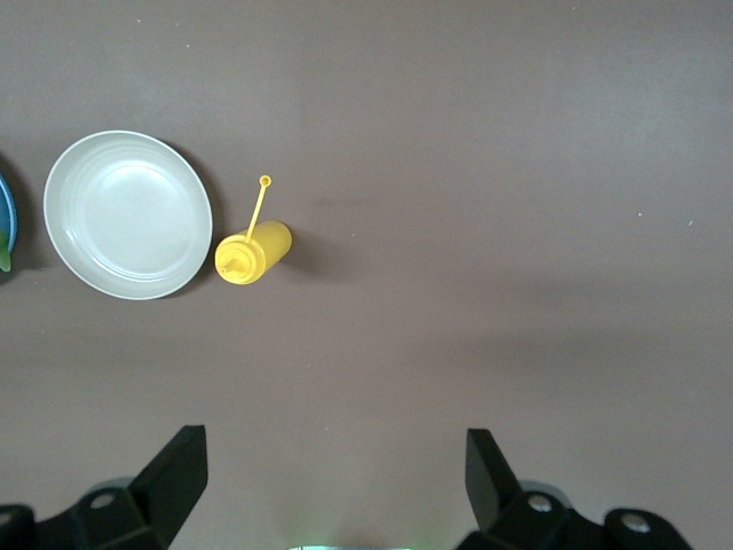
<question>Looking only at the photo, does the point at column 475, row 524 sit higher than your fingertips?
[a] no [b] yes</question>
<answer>a</answer>
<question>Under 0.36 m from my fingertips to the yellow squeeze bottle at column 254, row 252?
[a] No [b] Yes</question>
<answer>b</answer>
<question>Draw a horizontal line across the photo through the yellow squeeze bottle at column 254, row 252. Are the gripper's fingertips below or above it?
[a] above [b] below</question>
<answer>b</answer>
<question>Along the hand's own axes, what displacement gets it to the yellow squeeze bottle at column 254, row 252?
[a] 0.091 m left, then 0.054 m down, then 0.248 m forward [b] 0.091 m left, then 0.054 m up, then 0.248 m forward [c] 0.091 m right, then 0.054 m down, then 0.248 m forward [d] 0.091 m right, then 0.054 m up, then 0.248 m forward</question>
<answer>b</answer>
